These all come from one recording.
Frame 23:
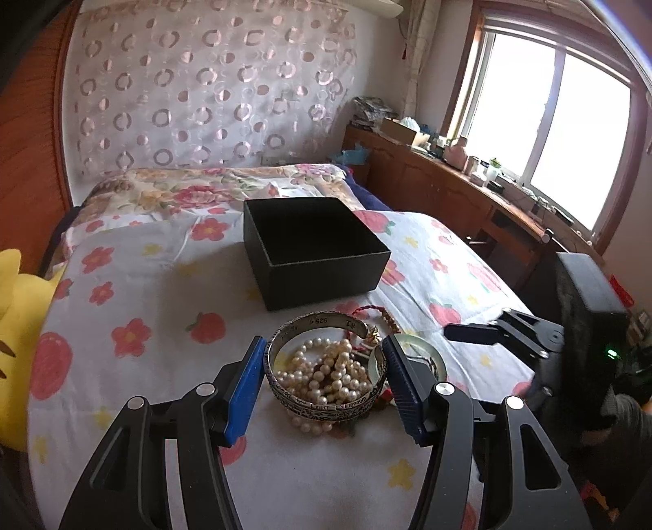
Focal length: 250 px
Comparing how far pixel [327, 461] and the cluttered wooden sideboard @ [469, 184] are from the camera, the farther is the cluttered wooden sideboard @ [469, 184].
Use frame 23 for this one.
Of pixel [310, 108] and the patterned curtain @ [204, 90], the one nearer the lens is the patterned curtain @ [204, 90].
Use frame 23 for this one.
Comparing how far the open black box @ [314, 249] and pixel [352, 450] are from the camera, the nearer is pixel [352, 450].
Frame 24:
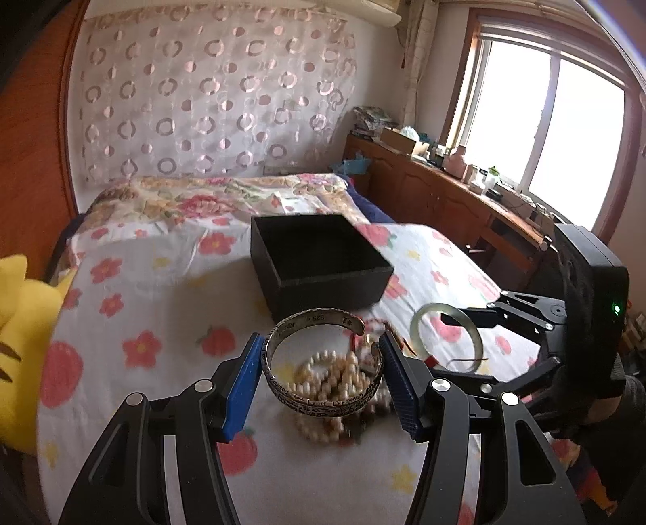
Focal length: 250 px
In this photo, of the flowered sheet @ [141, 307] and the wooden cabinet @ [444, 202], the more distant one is the wooden cabinet.
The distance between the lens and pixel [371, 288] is 26 cm.
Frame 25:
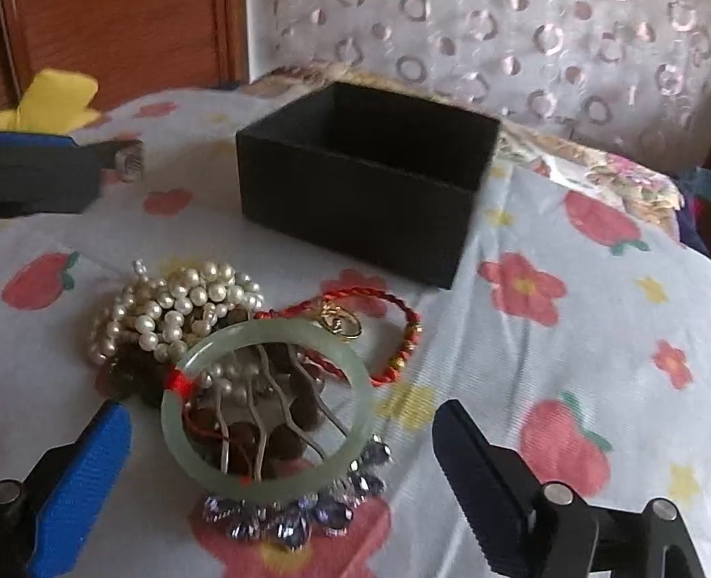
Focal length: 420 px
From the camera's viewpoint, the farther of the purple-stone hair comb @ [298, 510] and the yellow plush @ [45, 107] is the yellow plush.
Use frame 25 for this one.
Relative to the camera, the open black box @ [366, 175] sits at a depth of 19 cm.
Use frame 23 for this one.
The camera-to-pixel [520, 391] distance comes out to 20 cm.
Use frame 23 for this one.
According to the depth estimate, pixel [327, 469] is 14 cm from the camera.
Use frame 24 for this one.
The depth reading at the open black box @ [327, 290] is 23 cm.
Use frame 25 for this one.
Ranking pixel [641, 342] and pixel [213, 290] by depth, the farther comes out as pixel [641, 342].
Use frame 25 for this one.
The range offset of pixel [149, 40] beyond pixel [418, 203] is 66 cm.
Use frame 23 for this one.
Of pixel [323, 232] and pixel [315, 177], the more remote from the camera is pixel [315, 177].
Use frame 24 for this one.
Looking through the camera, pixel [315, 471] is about 14 cm away.
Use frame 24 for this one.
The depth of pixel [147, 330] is 19 cm.
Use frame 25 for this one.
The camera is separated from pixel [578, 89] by 160 cm.
